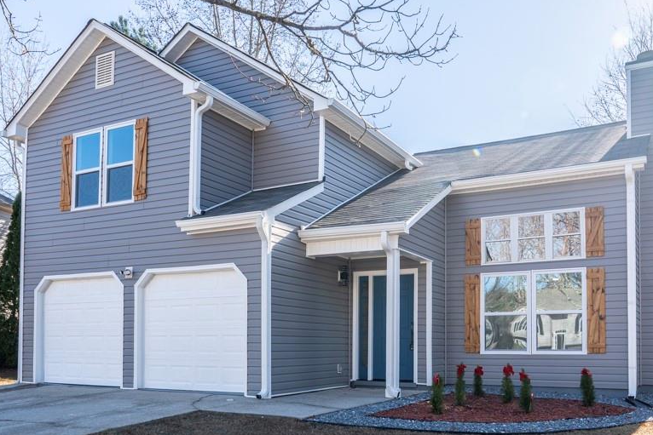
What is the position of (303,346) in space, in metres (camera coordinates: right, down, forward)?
(-0.38, 2.08, 10.83)

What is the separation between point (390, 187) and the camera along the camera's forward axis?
1320 centimetres

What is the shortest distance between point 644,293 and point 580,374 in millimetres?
1755

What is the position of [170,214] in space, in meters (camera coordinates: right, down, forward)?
(-2.56, -0.05, 11.18)

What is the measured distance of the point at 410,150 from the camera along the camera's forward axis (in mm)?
16299

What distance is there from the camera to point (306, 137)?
39.2 feet

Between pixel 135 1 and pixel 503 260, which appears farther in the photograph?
pixel 135 1

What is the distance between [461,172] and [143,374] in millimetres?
6877

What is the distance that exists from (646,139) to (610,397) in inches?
177

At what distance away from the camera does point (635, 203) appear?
11036 millimetres

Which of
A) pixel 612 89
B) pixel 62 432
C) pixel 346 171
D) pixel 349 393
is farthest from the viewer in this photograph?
pixel 612 89

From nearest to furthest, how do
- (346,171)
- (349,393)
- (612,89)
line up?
(349,393)
(346,171)
(612,89)

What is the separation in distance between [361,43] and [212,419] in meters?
4.75

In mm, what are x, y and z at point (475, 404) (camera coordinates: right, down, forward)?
(2019, 2546, 9147)

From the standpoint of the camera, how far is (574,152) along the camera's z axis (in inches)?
486

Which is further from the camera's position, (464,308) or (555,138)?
(555,138)

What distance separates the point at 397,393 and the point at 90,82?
25.8 ft

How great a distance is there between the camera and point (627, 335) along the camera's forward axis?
1055cm

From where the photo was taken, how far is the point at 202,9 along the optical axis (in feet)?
67.1

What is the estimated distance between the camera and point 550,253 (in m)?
11.4

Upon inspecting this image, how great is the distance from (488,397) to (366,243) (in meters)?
2.94

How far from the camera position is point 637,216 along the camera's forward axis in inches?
446

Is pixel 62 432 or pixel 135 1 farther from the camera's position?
pixel 135 1
